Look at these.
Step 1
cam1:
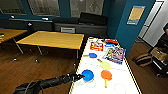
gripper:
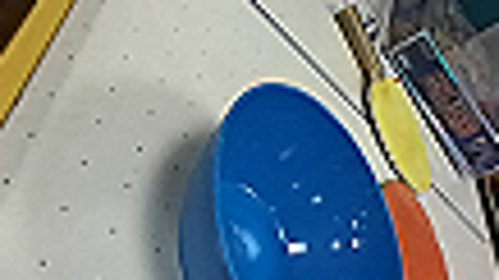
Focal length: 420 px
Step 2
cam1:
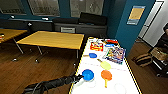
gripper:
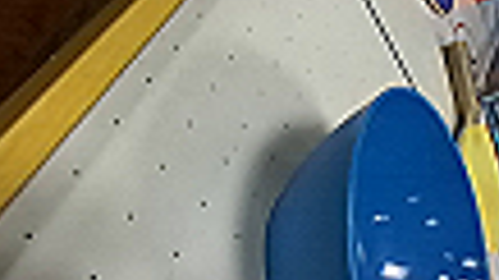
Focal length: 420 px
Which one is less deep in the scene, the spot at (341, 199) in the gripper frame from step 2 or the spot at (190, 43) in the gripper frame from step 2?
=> spot at (341, 199) in the gripper frame from step 2
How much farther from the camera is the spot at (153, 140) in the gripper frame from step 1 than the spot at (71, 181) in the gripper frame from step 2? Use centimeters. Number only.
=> 9.6
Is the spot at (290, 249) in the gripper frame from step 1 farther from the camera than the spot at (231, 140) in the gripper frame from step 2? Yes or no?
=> yes
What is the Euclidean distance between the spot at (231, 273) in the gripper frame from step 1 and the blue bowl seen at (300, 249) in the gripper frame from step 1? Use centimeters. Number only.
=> 13.4
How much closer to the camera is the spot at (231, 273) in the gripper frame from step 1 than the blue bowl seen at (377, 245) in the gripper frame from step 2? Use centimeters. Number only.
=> 10.5
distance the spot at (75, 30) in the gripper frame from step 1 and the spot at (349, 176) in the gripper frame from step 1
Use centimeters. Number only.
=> 18.3
